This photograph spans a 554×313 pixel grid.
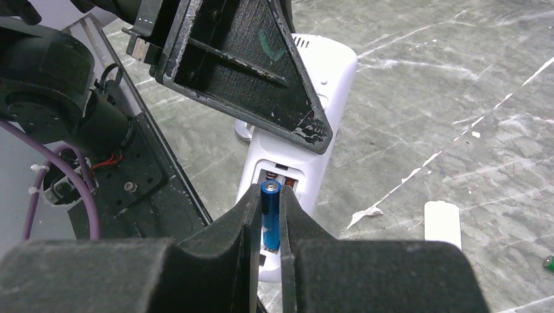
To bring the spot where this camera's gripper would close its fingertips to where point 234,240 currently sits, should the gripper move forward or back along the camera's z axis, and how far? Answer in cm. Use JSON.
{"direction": "back", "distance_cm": 7.3}

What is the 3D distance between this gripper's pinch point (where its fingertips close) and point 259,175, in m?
0.01

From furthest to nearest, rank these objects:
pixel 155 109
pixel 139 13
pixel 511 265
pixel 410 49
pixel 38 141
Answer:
1. pixel 155 109
2. pixel 410 49
3. pixel 38 141
4. pixel 511 265
5. pixel 139 13

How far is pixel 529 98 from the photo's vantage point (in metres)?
0.28

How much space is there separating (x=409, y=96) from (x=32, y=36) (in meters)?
0.35

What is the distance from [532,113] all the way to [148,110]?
1.403ft

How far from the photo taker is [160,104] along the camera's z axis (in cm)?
37.1

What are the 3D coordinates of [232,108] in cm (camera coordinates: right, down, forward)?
(-2.3, -2.2, 13.3)

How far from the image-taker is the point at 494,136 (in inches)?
10.47

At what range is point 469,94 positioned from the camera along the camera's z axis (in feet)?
0.95

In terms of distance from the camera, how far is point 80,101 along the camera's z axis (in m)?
0.25

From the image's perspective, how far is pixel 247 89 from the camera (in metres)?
0.14

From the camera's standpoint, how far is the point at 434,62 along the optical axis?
1.035 feet

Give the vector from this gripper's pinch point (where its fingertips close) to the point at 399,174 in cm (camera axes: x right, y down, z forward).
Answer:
(11.7, 0.0, 12.0)

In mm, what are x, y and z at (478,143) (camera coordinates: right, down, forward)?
(186, -11, 266)

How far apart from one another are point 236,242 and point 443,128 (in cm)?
27.2

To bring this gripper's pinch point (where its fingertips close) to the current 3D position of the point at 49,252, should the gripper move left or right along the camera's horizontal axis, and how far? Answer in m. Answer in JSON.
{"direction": "left", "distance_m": 0.021}

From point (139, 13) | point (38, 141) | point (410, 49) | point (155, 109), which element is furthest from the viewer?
point (155, 109)

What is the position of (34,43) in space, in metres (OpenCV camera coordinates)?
(-0.204, -0.092, 0.231)

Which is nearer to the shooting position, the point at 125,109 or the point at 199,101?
the point at 199,101

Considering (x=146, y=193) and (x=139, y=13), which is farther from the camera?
(x=146, y=193)

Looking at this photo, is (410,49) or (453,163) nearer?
(453,163)

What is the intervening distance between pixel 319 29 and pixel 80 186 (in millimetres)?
324

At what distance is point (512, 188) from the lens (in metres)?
0.24

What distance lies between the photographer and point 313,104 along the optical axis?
134 millimetres

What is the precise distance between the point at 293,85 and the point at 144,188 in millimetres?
244

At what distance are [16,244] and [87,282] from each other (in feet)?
1.32
